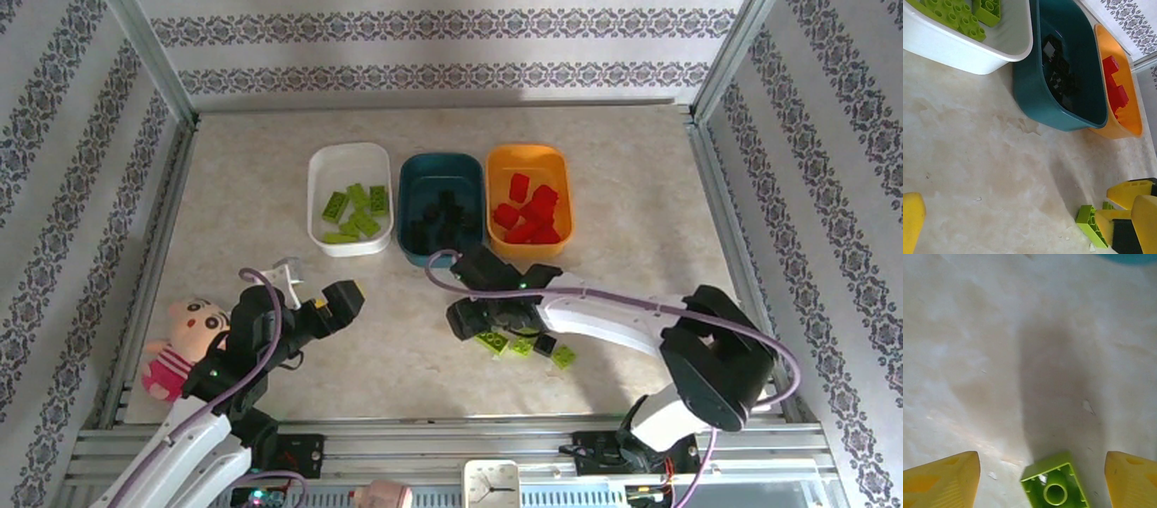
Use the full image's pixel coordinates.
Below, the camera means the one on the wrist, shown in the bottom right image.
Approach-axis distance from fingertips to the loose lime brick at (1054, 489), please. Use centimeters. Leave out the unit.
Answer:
1.5
